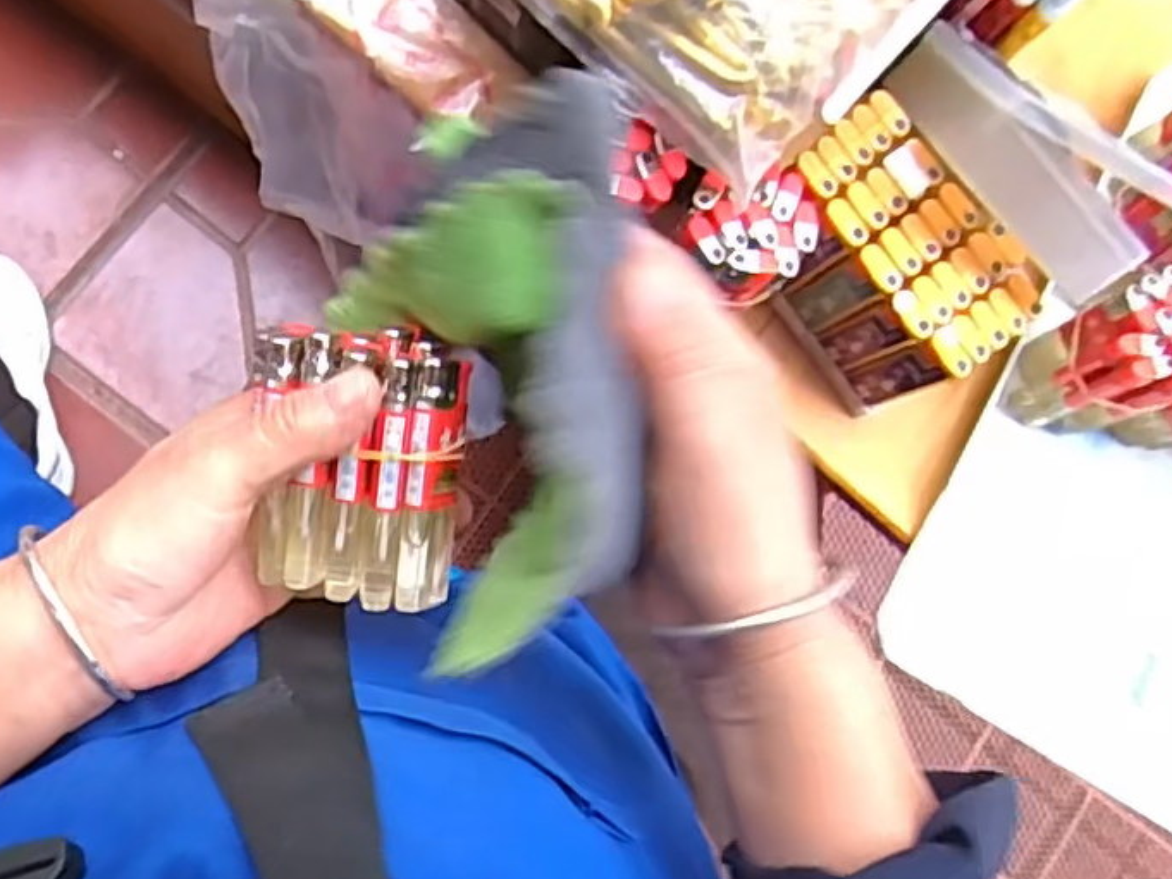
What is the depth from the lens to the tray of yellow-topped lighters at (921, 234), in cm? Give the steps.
Edge pixels: (795, 159), (973, 374)
Physical span parallel to the image plane ≈ 13.2 cm
Span in pixels = √((973 - 795)² + (374 - 159)²) = 279 px
Focal length ≈ 1000 px
Distance from the camera = focal length · physical span / span in pixels = 1000 · 13.2 / 279 = 47.3 cm
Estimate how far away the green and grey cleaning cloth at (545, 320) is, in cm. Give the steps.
Edge pixels: (452, 117), (482, 671)
Physical span parallel to the image plane ≈ 15.8 cm
Span in pixels = √((482 - 452)² + (671 - 117)²) = 555 px
Distance from the camera = focal length · physical span / span in pixels = 1000 · 15.8 / 555 = 28.5 cm
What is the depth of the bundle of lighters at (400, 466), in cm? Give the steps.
Edge pixels: (364, 335), (366, 611)
Physical span parallel to the image plane ≈ 8.5 cm
Span in pixels = √((366 - 364)² + (611 - 335)²) = 276 px
Distance from the camera = focal length · physical span / span in pixels = 1000 · 8.5 / 276 = 30.8 cm
